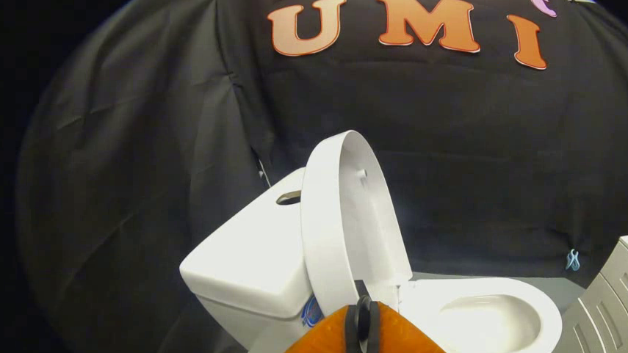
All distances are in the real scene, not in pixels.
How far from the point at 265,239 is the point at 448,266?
1.17 metres

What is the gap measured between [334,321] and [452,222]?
40.92 inches

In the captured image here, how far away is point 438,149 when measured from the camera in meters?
0.85

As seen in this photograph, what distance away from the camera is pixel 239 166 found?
0.95 metres

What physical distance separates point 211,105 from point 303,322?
3.093 ft

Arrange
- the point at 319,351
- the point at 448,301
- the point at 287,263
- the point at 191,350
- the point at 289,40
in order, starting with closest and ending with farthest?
1. the point at 319,351
2. the point at 287,263
3. the point at 448,301
4. the point at 191,350
5. the point at 289,40

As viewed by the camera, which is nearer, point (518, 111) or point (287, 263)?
point (287, 263)

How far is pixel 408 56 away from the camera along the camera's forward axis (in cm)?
75.1

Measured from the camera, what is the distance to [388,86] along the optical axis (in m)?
0.83

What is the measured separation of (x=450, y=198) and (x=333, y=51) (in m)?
0.86

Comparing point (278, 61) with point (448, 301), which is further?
point (278, 61)

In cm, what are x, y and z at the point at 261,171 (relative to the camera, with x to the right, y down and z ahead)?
(-23.2, -3.1, 105.4)

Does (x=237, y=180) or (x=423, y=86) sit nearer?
(x=423, y=86)

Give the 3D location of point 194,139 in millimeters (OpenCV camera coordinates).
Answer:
(-459, -177, 827)

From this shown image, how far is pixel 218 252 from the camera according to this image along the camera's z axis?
0.22m

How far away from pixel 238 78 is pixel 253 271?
40.25 inches

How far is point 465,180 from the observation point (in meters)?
0.85

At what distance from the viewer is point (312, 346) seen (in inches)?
3.28

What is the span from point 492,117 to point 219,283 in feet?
3.29

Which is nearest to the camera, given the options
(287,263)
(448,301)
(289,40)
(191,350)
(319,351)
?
(319,351)

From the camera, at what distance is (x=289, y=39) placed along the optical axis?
0.87 m

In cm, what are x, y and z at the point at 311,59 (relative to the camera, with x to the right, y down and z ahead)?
(-3.6, -55.4, 88.6)

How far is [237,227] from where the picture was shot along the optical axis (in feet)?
0.89
